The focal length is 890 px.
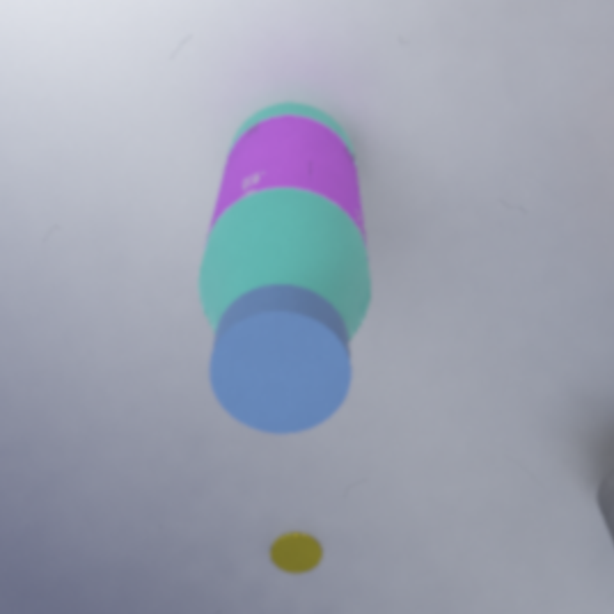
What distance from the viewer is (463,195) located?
312 millimetres

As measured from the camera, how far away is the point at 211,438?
358mm

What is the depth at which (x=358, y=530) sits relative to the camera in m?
0.380

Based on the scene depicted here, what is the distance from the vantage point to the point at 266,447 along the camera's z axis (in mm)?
360

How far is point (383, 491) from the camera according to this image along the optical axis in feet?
1.214

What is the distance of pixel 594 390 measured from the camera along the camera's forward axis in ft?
1.139

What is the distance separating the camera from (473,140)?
0.998 feet

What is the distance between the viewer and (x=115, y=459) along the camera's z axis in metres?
0.363
